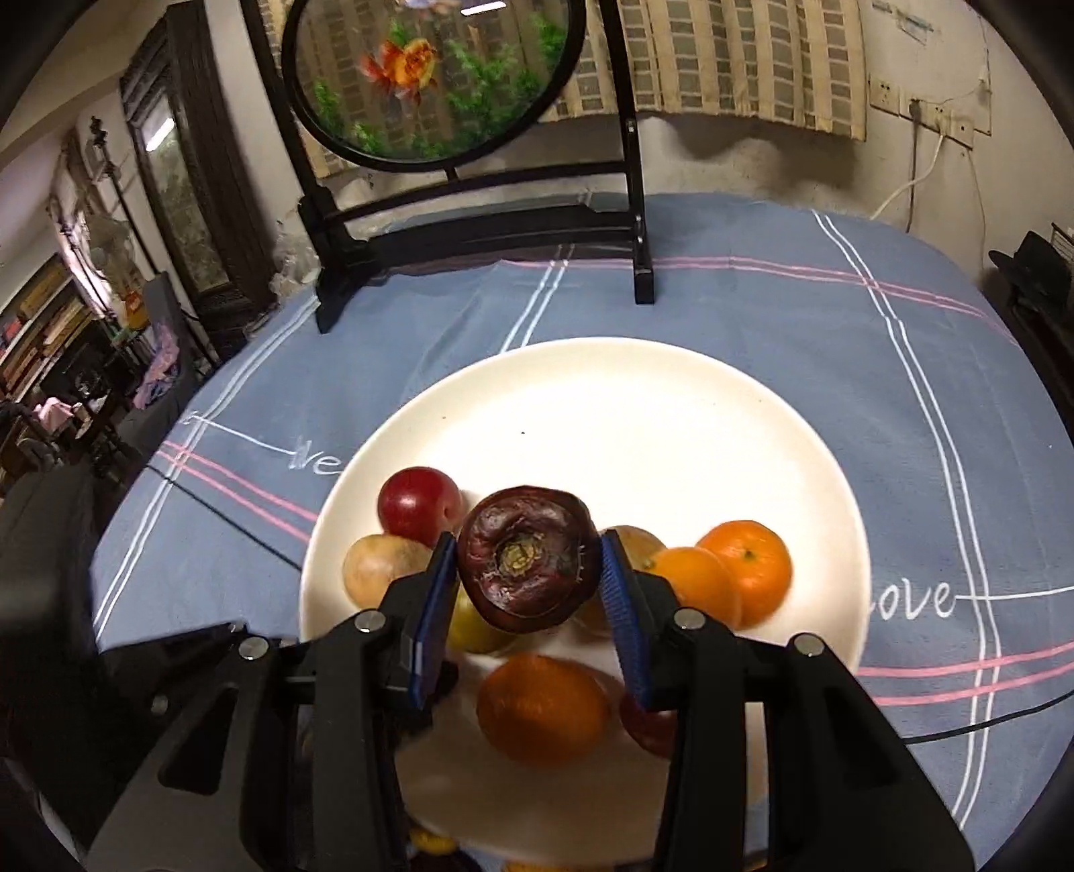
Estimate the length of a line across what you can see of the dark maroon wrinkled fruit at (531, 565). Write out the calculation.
True size ≈ 4.0 cm
Endpoints: (509, 488), (549, 626)
Size in pixels = sqrt((549 - 509)^2 + (626 - 488)^2) = 144 px
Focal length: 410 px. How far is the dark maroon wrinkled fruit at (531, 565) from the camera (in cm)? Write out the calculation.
Depth = focal length * true size / size in pixels = 410 * 4.0 / 144 = 11.4 cm
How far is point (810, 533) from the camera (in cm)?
15.1
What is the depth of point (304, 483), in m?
0.241
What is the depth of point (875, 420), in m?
0.187
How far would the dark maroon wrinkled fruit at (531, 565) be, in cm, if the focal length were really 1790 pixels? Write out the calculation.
Depth = focal length * true size / size in pixels = 1790 * 4.0 / 144 = 49.7 cm
